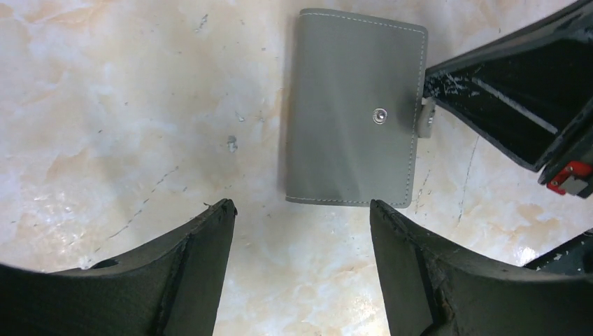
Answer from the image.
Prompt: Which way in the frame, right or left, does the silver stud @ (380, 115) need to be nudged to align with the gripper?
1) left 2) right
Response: 1

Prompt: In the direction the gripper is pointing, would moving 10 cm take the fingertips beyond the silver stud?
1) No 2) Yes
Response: 2

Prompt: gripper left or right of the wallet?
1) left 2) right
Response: 1

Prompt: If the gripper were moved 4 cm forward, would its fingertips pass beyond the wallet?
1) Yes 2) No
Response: 2

